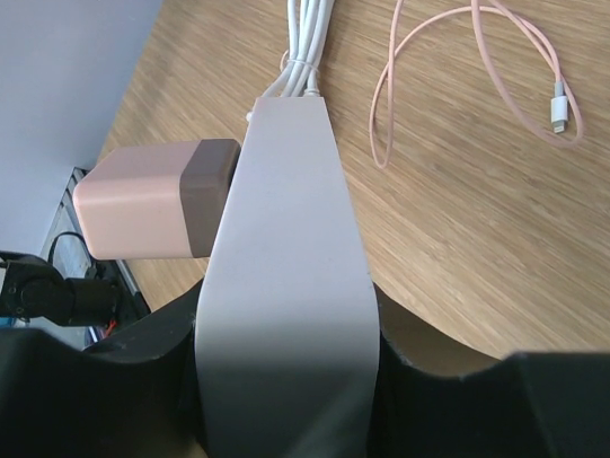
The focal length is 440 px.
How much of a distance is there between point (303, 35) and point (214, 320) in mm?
348

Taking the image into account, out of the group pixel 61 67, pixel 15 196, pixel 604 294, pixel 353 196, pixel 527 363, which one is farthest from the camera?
pixel 15 196

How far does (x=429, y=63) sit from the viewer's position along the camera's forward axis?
12.78 inches

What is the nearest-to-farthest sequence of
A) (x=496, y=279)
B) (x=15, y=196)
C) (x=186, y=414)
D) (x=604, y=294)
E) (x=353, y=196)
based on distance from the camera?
(x=186, y=414) → (x=604, y=294) → (x=496, y=279) → (x=353, y=196) → (x=15, y=196)

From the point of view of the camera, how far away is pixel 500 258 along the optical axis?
0.27m

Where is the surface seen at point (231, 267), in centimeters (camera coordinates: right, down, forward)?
(-1.5, 0.8, 8.8)

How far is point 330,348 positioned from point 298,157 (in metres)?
0.06

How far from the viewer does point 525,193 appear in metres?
0.27

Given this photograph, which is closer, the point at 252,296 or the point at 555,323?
the point at 252,296

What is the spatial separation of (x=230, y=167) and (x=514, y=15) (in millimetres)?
247

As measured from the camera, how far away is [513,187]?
0.897 feet

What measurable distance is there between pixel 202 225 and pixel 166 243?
0.01 meters

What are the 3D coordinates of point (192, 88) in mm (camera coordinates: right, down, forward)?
(-142, -177, 547)

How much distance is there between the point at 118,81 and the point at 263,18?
372 millimetres

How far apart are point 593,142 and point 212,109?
1.267ft

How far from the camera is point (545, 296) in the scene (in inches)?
10.00

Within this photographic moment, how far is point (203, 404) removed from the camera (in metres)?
0.08

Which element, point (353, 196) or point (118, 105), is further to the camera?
point (118, 105)

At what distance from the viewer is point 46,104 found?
686 mm

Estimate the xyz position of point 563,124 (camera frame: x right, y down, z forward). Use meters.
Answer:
(0.150, -0.061, 0.255)

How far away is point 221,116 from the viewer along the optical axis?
1.621 ft

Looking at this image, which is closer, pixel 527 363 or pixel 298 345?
pixel 527 363

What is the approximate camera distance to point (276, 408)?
0.08 m
